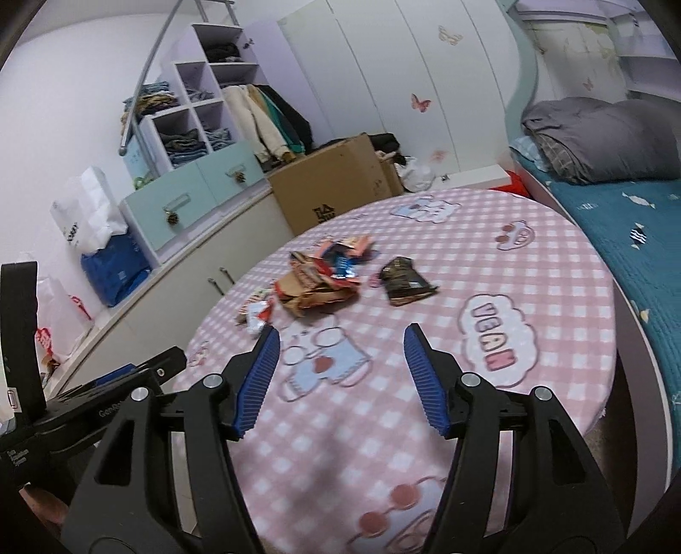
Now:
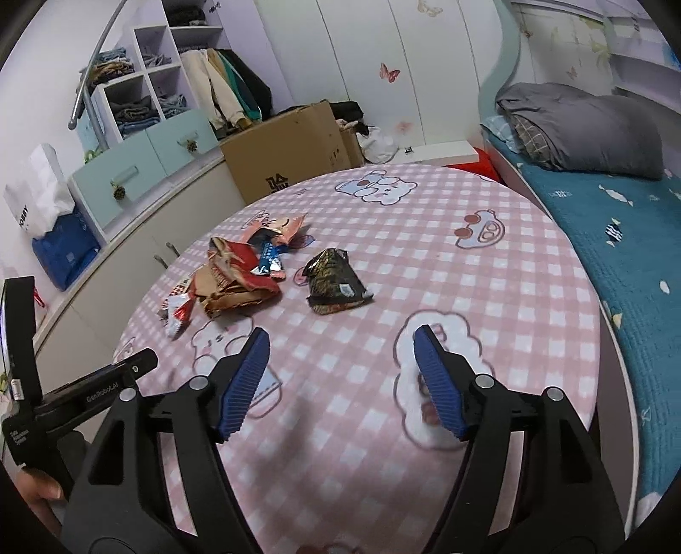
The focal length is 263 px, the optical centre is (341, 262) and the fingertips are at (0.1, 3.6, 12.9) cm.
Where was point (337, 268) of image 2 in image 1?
[406, 270]
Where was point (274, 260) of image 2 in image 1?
[349, 269]
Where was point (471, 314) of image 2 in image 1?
[513, 294]
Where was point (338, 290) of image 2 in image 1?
[410, 286]
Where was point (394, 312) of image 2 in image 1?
[455, 298]
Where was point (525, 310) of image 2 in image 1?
[553, 288]
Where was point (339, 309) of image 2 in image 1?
[412, 300]
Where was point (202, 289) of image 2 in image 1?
[290, 291]
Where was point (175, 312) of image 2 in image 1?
[257, 315]
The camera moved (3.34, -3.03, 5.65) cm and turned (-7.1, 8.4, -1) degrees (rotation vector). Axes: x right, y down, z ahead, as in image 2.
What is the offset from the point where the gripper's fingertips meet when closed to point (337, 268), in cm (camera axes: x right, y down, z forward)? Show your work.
In image 1: (406, 270)
Lens distortion: small
With the camera's turn undone = (406, 270) rotated by (7.1, -8.4, 1) degrees = (366, 238)
Parallax in y = 238 - 268 = -30 px
Pixels from centre = 238 - 262 = -24 px
Depth = (focal length × move down - pixels from centre × move ahead) / parallax = (263 × (-3.03) - (-24) × 5.65) / (-30) = (-796.89 - (-135.6)) / (-30) = -661.29 / (-30) = 22.0 cm
Right of the camera = (x - centre x) × depth / focal length = (337 - 341) × 22.0 / 263 = -0.3 cm
Down from the camera = (y - centre y) × depth / focal length = (268 - 262) × 22.0 / 263 = 0.5 cm
From the fingertips = (right, down, depth) - fingertips = (-0.3, 0.5, 22.0) - (0.1, 3.6, 12.9) = (-0.4, -3.1, 9.1) cm
Would closing now pinch that exact spot? no
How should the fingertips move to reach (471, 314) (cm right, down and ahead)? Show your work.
In image 1: (513, 294)
Lens distortion: noticeable, but triangulation still works here
With the camera's turn undone = (513, 294) rotated by (7.1, -8.4, 1) degrees = (461, 262)
Parallax in y = 262 - 314 = -52 px
Pixels from centre = 262 - 262 = 0 px
Depth = (focal length × move down - pixels from centre × move ahead) / parallax = (263 × (-3.03) - 0 × 5.65) / (-52) = (-796.89 - 0) / (-52) = -796.89 / (-52) = 15.3 cm
Right of the camera ≈ 8.4 cm
Down from the camera ≈ 3.4 cm
From the fingertips = (right, down, depth) - fingertips = (8.4, 3.4, 15.3) - (0.1, 3.6, 12.9) = (8.3, -0.2, 2.4) cm
Would closing now pinch that exact spot? no
